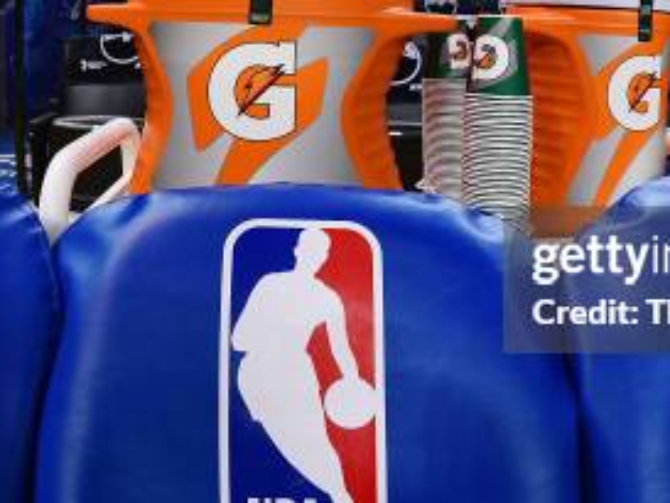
depth order the stack of paper cup seen at (499, 123) vs the arena seat seen at (241, 447) - farther: the stack of paper cup
true width of the stack of paper cup seen at (499, 123): 0.08 m
dist the orange gatorade cooler seen at (271, 33) to the stack of paper cup seen at (499, 123): 0.31 m
the orange gatorade cooler seen at (271, 33) camera range: 1.36 m
the stack of paper cup seen at (499, 123) measured length: 0.24 m
